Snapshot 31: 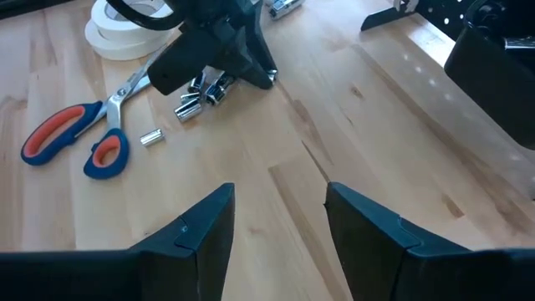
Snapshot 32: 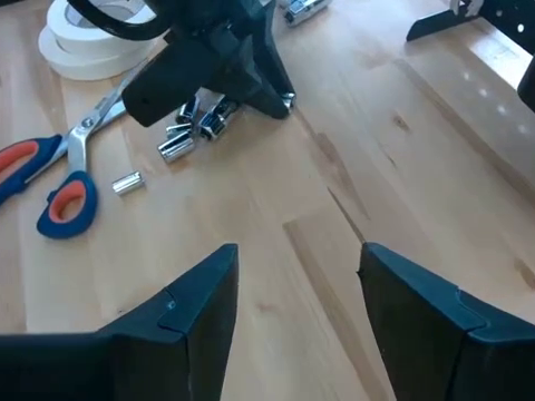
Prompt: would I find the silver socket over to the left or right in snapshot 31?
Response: left

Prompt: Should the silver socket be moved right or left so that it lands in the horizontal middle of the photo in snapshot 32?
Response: right

